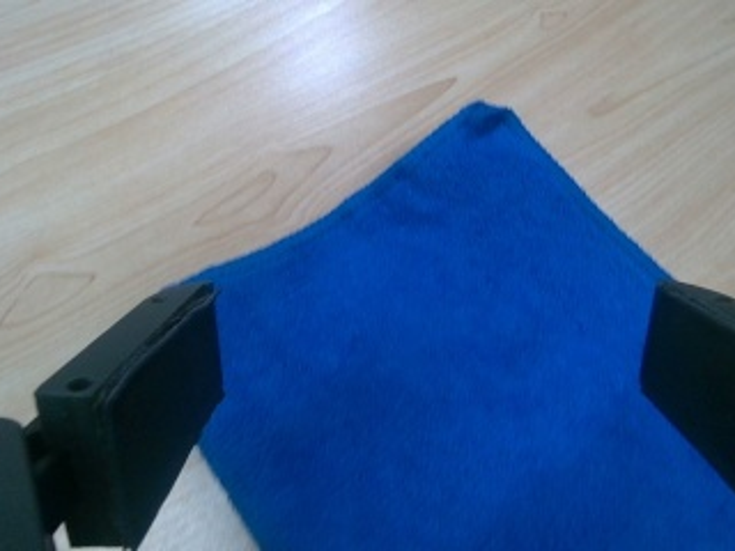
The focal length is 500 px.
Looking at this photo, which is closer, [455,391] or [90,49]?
[455,391]

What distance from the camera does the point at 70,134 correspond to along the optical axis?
7.96 inches

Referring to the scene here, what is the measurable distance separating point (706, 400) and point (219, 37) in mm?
241

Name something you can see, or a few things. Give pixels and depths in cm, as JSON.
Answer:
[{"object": "blue towel", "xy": [488, 379], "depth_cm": 15.6}]

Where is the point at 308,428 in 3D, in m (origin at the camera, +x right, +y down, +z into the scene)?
(-0.017, 0.045, 0.147)

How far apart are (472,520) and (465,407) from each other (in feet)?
0.102

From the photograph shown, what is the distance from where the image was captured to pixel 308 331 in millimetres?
163

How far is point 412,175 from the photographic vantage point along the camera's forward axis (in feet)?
0.635

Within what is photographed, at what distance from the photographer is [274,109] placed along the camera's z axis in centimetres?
21.4

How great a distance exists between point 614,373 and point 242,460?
11.8cm

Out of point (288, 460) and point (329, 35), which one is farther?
point (329, 35)

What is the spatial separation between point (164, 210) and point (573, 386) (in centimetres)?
15.5

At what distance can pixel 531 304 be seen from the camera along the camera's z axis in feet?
0.558

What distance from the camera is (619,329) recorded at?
16.6cm

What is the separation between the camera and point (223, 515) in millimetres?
137

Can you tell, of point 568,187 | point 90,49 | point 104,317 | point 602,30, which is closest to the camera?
point 104,317

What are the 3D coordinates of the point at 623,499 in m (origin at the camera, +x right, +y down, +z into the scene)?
(0.073, 0.064, 0.139)

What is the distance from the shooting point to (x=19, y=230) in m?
0.179
